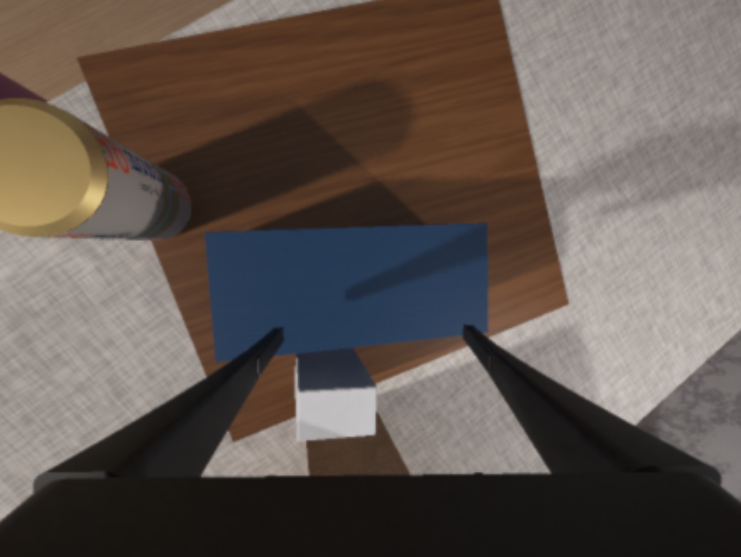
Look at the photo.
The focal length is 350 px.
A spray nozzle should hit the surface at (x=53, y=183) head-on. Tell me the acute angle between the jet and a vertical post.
Roughly 0°.
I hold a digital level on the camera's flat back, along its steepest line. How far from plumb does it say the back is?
Roughly 76°.
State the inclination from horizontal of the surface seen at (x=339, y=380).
Roughly 90°.
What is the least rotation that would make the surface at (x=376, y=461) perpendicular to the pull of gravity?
Roughly 90°.
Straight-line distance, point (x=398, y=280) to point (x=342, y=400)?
Roughly 3.2 inches.
